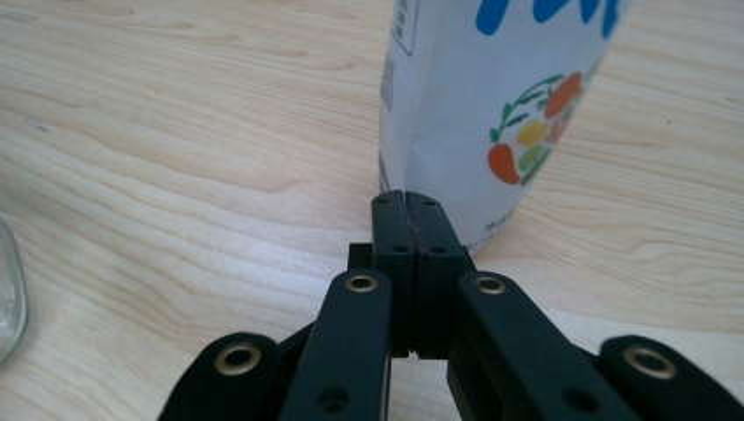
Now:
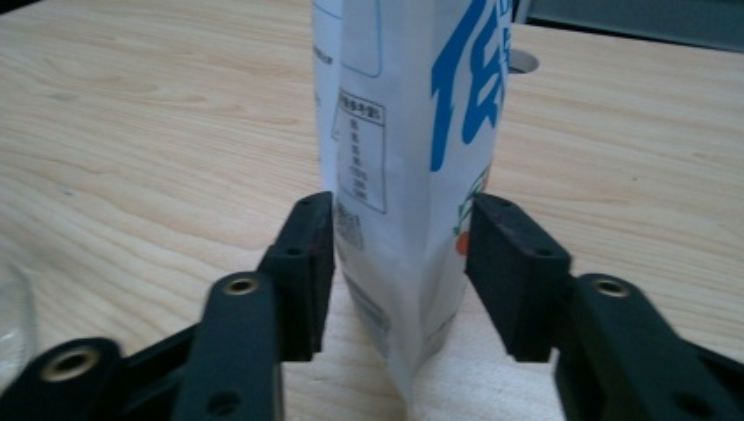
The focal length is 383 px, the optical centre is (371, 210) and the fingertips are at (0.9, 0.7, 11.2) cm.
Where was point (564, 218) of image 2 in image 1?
[602, 161]
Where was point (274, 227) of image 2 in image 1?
[293, 168]
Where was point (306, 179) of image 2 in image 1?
[323, 117]
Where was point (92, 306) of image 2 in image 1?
[90, 255]
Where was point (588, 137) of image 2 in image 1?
[618, 79]
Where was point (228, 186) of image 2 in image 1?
[235, 123]
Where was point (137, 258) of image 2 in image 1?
[137, 202]
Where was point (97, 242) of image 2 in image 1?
[86, 184]
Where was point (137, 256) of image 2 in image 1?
[137, 200]
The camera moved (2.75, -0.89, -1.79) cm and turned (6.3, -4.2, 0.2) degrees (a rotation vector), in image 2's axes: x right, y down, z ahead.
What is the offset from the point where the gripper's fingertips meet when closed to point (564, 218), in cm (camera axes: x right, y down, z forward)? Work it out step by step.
Match in image 1: (602, 161)
Lens distortion: small
With the camera's turn undone = (602, 161) rotated by (-6.3, 4.2, -0.2) degrees = (640, 201)
Parallax in x = 640 − 564 = 76 px
Pixels from centre = 640 − 371 = 269 px
Depth = (focal length × move right − pixels from centre × move ahead) / parallax = (383 × 2.75 − 269 × (-1.79)) / 76 = (1053.25 − (-481.51)) / 76 = 1534.76 / 76 = 20.2 cm
Right of the camera = (x − centre x) × depth / focal length = (564 − 371) × 20.2 / 383 = 10.2 cm
Down from the camera = (y − centre y) × depth / focal length = (218 − 210) × 20.2 / 383 = 0.4 cm
From the fingertips = (right, down, depth) − fingertips = (10.2, 0.4, 20.2) − (0.9, 0.7, 11.2) = (9.3, -0.3, 9.0) cm
Would the fingertips close on that exact spot? no
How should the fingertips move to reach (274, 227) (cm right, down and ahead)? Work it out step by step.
Match in image 1: (293, 168)
Lens distortion: small
With the camera's turn undone = (293, 168) rotated by (-6.3, 4.2, -0.2) degrees = (322, 211)
Parallax in x = 322 − 274 = 48 px
Pixels from centre = 322 − 371 = -49 px
Depth = (focal length × move right − pixels from centre × move ahead) / parallax = (383 × 2.75 − (-49) × (-1.79)) / 48 = (1053.25 − 87.71) / 48 = 965.54 / 48 = 20.1 cm
Right of the camera = (x − centre x) × depth / focal length = (274 − 371) × 20.1 / 383 = -5.1 cm
Down from the camera = (y − centre y) × depth / focal length = (227 − 210) × 20.1 / 383 = 0.9 cm
From the fingertips = (right, down, depth) − fingertips = (-5.1, 0.9, 20.1) − (0.9, 0.7, 11.2) = (-6.0, 0.2, 8.9) cm
Would the fingertips close on that exact spot? no
